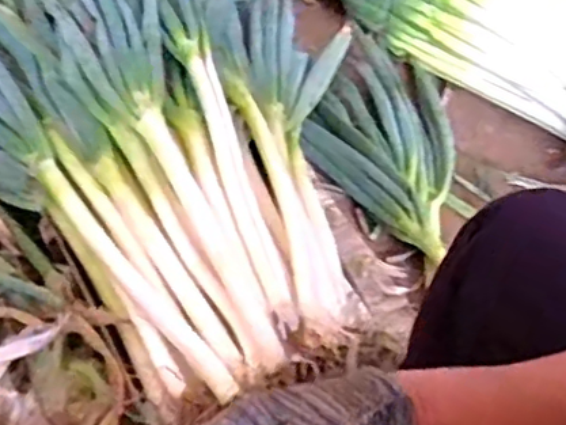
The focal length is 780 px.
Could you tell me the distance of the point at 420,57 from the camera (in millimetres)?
1386

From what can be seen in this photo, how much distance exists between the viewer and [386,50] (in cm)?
141.0

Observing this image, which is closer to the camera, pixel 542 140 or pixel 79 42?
pixel 79 42

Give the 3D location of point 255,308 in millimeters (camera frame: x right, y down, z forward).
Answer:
(-27, 96, 786)

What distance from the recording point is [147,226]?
0.866 m

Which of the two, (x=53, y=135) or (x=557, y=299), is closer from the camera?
(x=557, y=299)

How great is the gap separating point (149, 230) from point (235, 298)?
13.4cm

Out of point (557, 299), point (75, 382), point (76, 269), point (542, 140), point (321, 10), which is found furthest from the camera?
point (321, 10)

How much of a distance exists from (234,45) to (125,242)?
345 mm

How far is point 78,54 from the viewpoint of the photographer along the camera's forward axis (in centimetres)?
93.8

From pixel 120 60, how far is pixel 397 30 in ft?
2.047

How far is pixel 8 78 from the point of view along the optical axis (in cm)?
96.0

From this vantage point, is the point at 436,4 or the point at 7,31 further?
the point at 436,4

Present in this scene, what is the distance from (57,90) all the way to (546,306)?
62.2 centimetres

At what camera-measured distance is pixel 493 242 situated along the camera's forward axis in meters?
0.591

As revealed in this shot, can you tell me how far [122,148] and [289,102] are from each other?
32.0 cm

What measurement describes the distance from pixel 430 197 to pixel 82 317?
54.4cm

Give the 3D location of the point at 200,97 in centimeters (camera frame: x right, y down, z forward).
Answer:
(-10.1, -14.2, 95.6)

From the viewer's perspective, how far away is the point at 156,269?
2.760 ft

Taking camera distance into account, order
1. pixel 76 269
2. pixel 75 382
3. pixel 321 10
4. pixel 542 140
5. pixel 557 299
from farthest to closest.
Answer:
pixel 321 10, pixel 542 140, pixel 76 269, pixel 75 382, pixel 557 299

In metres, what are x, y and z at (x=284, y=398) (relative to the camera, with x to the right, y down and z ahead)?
(0.001, 0.092, 0.390)

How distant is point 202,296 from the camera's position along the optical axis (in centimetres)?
81.4

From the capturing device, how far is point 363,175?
1158mm
